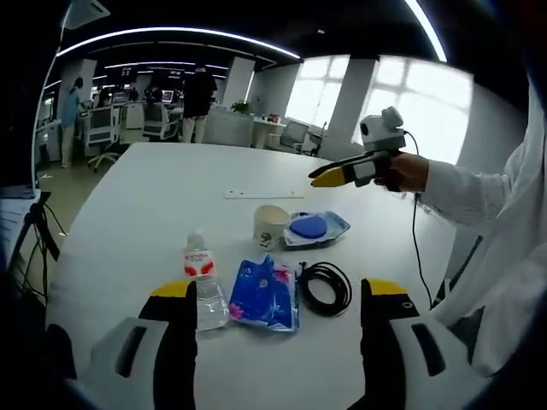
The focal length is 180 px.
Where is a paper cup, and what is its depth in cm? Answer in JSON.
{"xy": [267, 228], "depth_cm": 33.7}
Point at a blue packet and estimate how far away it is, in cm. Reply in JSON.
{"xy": [262, 301], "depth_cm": 25.1}
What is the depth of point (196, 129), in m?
2.281
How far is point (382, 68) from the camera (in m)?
1.981
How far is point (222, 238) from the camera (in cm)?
37.0
